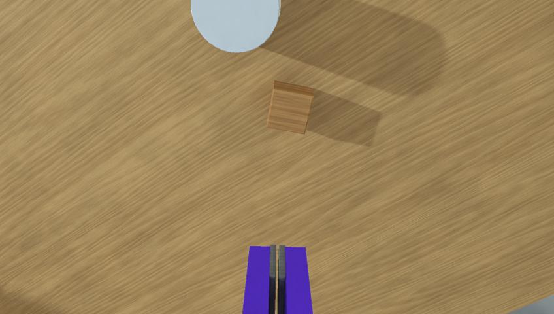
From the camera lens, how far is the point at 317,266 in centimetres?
37.6

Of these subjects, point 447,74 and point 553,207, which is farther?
point 553,207

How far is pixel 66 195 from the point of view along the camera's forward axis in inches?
13.78

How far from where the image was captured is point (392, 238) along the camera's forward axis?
36.0cm

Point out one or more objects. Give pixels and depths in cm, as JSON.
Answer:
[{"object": "cylinder", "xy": [236, 22], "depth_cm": 22.6}, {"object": "cube", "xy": [289, 107], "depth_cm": 28.1}]

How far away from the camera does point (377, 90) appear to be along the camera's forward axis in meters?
0.304

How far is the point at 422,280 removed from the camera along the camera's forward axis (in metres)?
0.380

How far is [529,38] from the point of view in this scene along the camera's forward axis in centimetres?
28.6

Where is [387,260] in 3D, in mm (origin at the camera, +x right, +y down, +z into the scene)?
(108, 101, 371)

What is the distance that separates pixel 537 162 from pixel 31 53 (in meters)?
0.427

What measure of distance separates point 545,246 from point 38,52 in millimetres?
476

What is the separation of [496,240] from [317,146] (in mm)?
196

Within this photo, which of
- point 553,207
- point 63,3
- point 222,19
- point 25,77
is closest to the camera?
point 222,19

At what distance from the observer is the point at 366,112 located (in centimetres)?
31.2

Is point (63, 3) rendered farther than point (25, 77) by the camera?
No

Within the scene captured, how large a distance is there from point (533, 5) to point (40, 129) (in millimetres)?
401

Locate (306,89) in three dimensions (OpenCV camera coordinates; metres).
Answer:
(0.023, -0.052, 0.295)

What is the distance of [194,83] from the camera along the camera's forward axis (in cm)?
30.6
